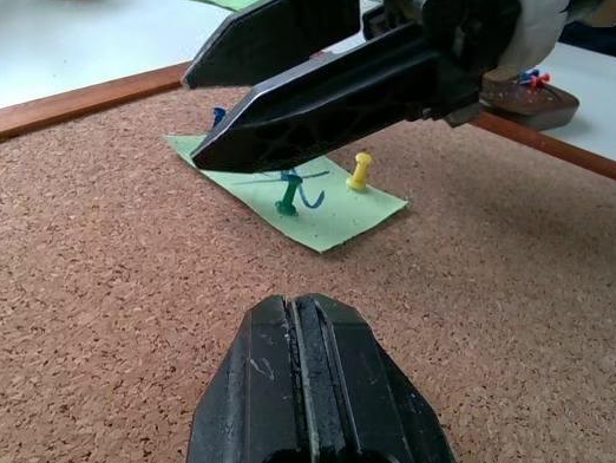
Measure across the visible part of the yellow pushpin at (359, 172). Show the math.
Real size: about 1.4 cm
Opposite edges: (353, 189), (368, 153)
Size in pixels = sqrt((368 - 353)^2 + (189 - 153)^2) = 39 px
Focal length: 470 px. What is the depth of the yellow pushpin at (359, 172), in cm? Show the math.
Distance = focal length * real size / size in pixels = 470 * 1.4 / 39 = 16.9 cm
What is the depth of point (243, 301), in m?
0.127
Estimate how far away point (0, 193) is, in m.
0.146
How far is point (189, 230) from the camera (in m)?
0.146
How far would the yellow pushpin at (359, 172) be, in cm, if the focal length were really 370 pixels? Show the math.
Distance = focal length * real size / size in pixels = 370 * 1.4 / 39 = 13.3 cm
